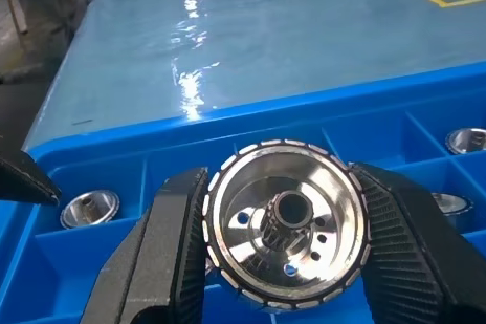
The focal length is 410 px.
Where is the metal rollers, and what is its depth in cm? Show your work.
Pixel: (285, 223)
Edge pixels: (269, 142), (300, 309)
Span in pixels = sqrt((300 - 269)^2 + (309 - 142)^2) = 170 px
Actual span: about 3.4 cm
Distance = focal length * actual span / span in pixels = 410 * 3.4 / 170 = 8.2 cm
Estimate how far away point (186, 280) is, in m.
0.07
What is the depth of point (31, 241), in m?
0.20
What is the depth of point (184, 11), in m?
0.64
